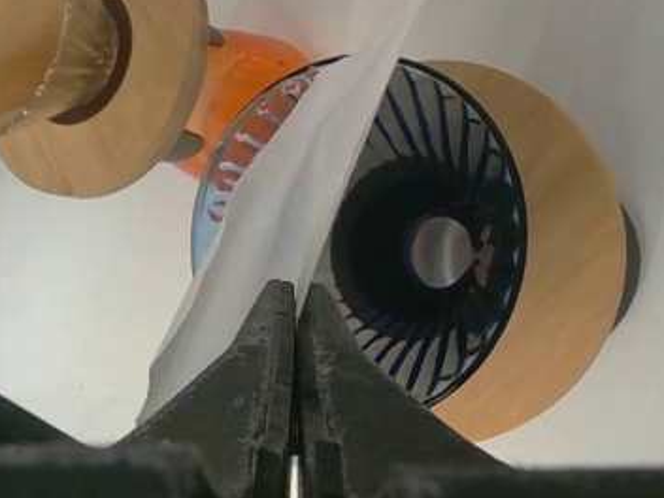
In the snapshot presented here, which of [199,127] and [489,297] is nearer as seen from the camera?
[489,297]

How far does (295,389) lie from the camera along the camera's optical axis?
0.099m

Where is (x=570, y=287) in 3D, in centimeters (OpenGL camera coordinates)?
(6.7, -1.1, -23.3)

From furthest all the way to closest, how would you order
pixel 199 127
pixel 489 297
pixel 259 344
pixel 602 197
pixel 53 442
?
pixel 53 442
pixel 199 127
pixel 602 197
pixel 489 297
pixel 259 344

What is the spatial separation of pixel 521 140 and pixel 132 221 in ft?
1.022

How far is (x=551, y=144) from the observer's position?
0.237 m

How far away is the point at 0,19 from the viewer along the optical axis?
0.846 ft

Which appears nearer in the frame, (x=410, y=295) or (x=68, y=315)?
(x=410, y=295)

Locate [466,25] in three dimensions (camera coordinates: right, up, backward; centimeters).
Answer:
(6.7, 11.2, -40.4)

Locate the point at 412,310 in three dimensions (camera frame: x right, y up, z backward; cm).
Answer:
(2.5, -1.9, -25.6)

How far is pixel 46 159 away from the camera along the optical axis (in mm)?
335

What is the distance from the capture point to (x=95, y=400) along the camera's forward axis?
0.501m

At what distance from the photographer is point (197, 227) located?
0.236 meters

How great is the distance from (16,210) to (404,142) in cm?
38.0

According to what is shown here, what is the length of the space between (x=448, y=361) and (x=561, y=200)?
0.201 ft

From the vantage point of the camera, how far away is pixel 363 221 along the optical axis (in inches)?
10.58

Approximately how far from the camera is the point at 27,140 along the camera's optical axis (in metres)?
0.341

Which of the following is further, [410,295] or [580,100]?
[580,100]

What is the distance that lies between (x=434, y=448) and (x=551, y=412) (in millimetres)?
313

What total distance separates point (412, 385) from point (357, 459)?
0.143 metres

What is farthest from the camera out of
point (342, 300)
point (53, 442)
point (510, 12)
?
point (53, 442)

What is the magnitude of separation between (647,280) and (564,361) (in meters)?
0.143

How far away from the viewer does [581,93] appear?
375 mm
